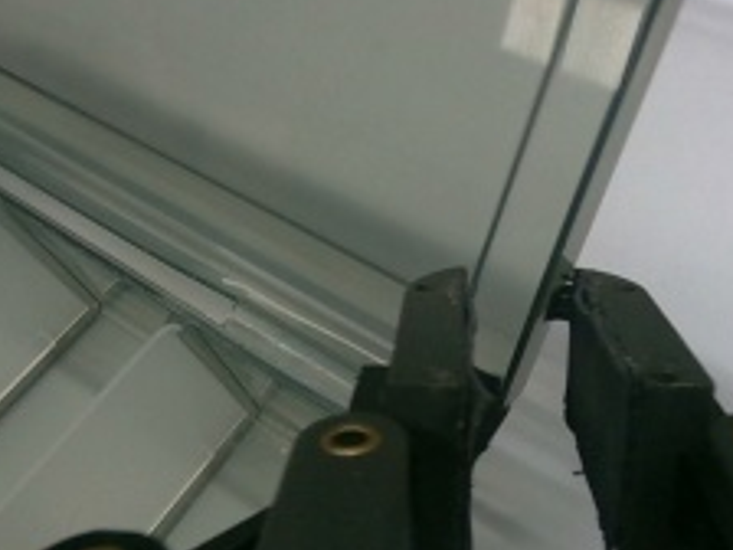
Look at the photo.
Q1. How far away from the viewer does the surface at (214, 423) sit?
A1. Approximately 140 mm.

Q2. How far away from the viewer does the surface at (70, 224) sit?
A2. Approximately 137 mm.

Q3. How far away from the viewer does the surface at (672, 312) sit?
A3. Approximately 148 mm.

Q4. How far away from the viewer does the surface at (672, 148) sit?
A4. Approximately 172 mm.

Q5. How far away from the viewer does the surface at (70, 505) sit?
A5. Approximately 117 mm.

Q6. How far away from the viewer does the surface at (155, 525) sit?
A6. Approximately 140 mm.

